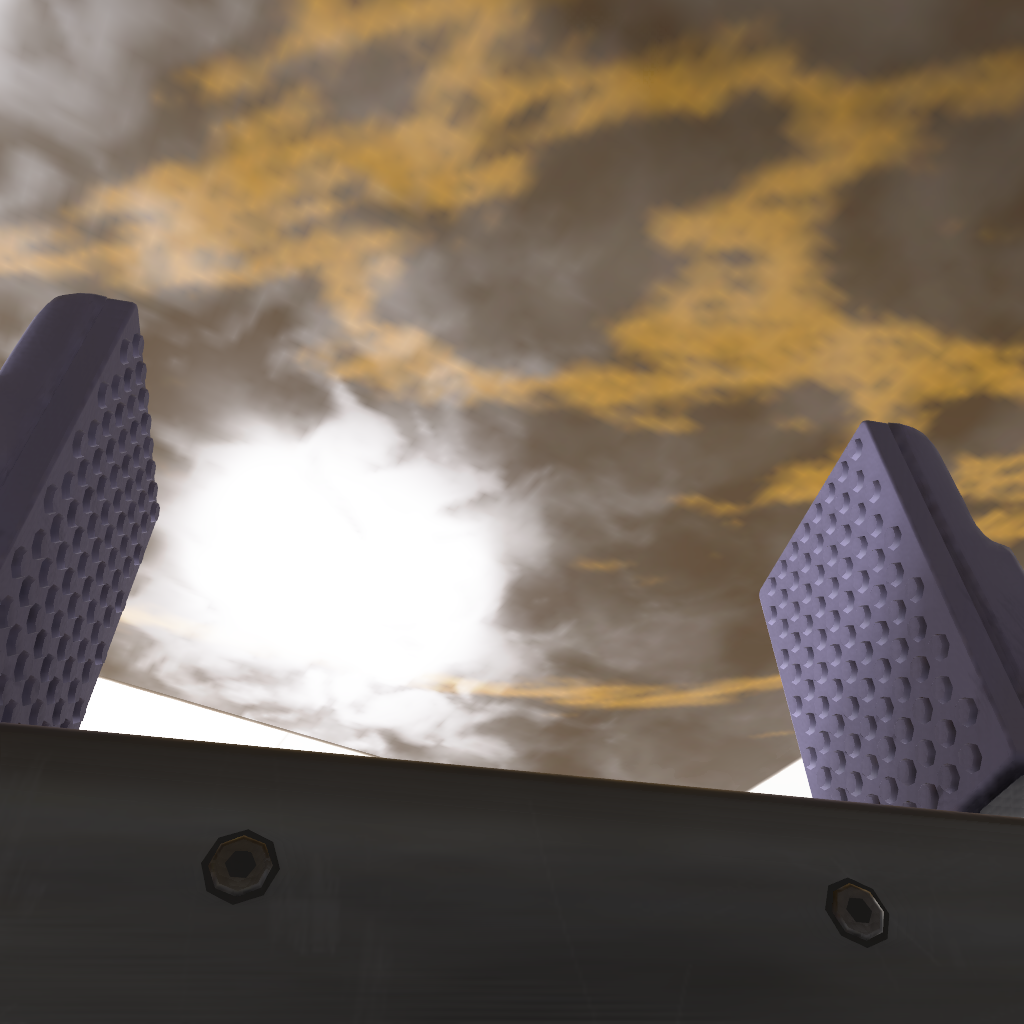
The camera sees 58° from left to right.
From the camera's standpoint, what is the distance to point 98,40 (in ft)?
0.63

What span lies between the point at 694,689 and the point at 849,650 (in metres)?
0.25

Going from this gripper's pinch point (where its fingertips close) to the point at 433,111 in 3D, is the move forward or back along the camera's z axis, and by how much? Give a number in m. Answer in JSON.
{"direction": "forward", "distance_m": 0.071}

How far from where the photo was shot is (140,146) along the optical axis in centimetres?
20.7

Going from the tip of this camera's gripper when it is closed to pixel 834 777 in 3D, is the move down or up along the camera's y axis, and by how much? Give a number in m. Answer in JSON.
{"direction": "down", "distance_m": 0.041}

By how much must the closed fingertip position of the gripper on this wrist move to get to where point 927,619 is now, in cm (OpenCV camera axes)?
(5.0, 1.9, -2.6)

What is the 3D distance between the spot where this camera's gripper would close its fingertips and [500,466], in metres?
0.15

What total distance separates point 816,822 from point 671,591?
0.25 metres

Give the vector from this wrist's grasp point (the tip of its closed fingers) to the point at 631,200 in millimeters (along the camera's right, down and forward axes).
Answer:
(31, -68, 87)

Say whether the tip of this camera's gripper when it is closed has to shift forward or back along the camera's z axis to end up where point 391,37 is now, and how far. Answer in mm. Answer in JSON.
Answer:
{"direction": "forward", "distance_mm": 60}

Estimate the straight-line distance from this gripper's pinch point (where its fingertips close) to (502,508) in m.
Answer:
0.16

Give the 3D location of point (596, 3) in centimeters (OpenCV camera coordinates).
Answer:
(1.7, -10.4, 18.8)

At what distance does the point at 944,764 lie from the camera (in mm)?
98

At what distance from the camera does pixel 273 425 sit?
0.869ft

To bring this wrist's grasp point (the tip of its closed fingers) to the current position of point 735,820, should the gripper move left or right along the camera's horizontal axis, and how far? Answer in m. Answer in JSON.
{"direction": "right", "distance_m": 0.019}

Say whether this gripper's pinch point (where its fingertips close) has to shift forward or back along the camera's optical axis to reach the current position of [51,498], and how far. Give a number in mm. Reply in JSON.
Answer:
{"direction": "back", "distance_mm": 42}

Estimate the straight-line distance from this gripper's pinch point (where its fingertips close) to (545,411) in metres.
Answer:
0.13

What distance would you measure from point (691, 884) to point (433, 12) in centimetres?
18.1

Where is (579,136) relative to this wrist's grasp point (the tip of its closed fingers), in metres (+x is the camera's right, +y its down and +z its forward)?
(0.018, -0.079, 0.076)

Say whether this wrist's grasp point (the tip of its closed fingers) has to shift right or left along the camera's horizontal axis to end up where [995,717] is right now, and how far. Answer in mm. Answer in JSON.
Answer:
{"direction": "right", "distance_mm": 51}
